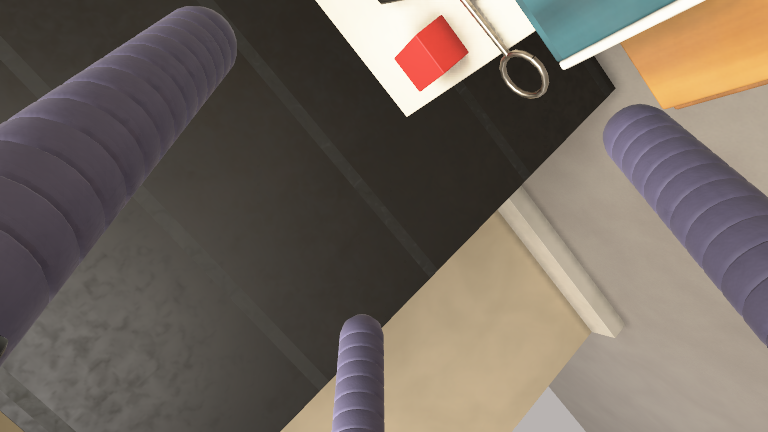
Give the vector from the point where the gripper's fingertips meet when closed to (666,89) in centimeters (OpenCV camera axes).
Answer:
(16.0, -6.4, 12.2)

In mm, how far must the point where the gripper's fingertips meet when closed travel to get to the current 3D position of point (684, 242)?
76

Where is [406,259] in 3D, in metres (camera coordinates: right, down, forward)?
(0.058, 0.112, 1.157)

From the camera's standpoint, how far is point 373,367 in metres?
0.154

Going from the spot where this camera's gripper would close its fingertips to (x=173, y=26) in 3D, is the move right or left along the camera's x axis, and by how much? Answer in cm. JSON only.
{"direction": "left", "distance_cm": 4.7}

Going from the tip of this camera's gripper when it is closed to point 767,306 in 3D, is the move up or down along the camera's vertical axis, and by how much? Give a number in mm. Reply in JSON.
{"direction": "down", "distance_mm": 25}

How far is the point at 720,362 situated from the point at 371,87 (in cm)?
199.1

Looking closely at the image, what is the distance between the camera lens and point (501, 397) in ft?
7.480

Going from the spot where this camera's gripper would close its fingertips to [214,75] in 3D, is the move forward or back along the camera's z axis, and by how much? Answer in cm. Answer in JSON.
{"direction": "back", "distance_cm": 4.8}

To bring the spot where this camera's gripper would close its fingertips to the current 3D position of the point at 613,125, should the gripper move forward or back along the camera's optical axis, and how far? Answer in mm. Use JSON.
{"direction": "back", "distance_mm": 21}

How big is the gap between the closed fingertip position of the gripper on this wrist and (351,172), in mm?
987

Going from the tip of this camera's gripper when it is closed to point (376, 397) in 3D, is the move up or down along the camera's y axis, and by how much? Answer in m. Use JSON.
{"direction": "down", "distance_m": 0.070}

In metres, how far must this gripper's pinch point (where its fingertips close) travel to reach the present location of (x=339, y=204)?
0.972

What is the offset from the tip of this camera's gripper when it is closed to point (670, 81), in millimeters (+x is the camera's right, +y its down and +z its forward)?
(159, -67, 117)

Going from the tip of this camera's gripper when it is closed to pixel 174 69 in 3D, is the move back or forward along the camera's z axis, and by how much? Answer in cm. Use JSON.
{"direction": "back", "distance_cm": 6.2}

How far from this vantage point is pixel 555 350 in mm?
2398

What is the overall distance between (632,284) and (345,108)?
5.476 ft

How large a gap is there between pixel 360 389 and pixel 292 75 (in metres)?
1.037

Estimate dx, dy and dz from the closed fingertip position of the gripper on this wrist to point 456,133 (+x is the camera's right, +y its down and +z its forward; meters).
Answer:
(0.192, -0.214, 1.078)

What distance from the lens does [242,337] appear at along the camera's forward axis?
1020 mm
